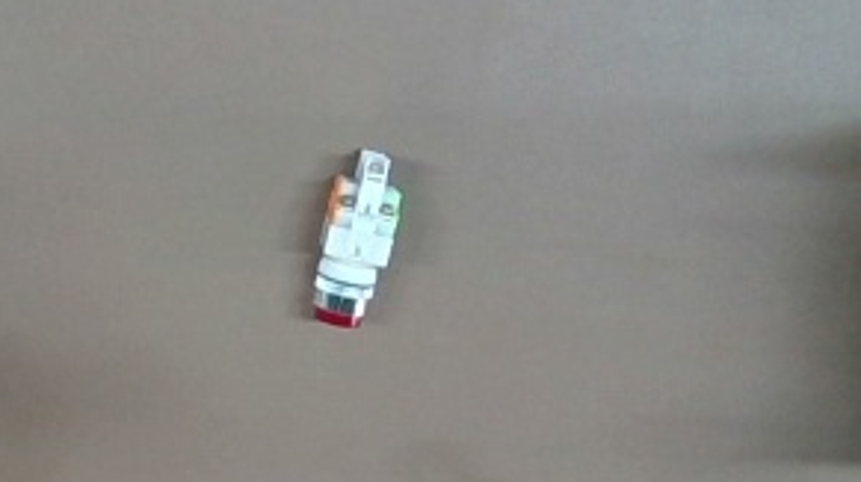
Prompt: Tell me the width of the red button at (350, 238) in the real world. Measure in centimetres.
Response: About 3.4 cm

